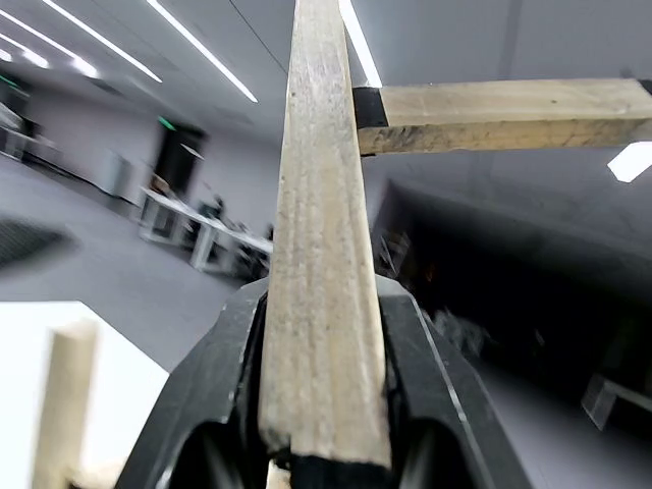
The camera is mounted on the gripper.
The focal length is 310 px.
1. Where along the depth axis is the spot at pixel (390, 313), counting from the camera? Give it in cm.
6.5 cm.
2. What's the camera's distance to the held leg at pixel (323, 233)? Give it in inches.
2.9 in or so.
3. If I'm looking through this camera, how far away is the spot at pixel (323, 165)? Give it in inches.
About 3.4 in.
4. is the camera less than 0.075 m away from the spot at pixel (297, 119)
Nope
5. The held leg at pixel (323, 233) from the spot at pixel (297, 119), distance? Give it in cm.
Estimated: 4.8 cm.
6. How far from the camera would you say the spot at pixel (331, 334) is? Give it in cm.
Looks like 6.3 cm.
